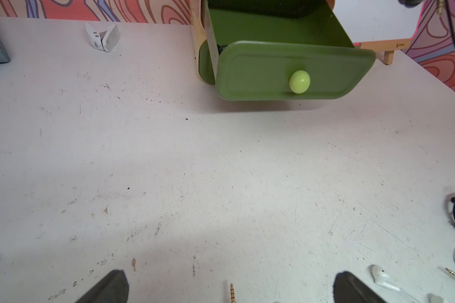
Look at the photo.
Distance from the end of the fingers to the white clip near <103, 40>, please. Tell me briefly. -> Around 42.8 cm, I'd say.
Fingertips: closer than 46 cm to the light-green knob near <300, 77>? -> yes
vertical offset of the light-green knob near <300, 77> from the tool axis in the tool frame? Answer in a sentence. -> It's 6.5 cm up in the gripper's frame.
